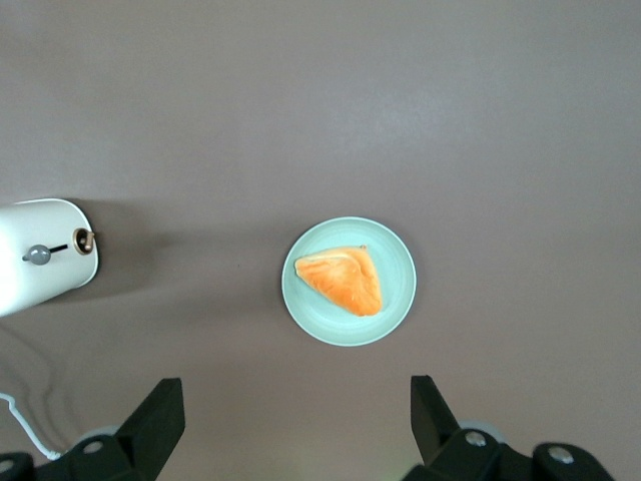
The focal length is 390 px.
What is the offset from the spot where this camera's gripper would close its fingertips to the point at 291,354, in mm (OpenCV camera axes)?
(-43, 128, 463)

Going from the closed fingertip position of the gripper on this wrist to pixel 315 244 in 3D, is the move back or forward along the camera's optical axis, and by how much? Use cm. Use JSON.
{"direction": "forward", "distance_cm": 42.0}

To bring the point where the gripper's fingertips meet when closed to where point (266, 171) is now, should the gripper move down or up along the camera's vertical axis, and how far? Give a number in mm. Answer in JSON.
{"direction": "up", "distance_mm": 155}

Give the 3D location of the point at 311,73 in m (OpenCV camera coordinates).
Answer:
(-0.018, -0.236, 0.542)

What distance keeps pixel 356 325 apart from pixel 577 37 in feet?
1.697

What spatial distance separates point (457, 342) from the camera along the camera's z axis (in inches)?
24.17

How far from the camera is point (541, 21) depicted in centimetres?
52.9

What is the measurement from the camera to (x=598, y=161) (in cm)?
56.3

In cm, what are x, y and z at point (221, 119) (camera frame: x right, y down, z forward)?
(-14.8, -17.5, 55.3)

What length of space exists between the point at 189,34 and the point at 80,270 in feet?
1.194

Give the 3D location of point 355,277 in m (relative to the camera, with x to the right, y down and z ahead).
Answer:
(0.043, 0.051, 0.554)

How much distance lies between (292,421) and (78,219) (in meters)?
0.455

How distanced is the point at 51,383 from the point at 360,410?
0.511 m

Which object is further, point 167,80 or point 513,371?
point 513,371

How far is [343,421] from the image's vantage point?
0.640 m

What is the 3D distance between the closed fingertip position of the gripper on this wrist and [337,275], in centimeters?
39.8

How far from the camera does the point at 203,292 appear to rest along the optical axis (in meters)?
0.600

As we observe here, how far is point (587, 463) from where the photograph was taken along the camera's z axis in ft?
0.278

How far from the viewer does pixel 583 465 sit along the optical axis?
0.275 feet

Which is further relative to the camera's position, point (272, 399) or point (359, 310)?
point (272, 399)

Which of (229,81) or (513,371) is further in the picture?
(513,371)

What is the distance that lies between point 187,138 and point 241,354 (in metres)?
0.342

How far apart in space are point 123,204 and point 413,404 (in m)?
0.562

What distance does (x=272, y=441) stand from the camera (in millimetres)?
647

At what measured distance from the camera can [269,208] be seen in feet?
1.890
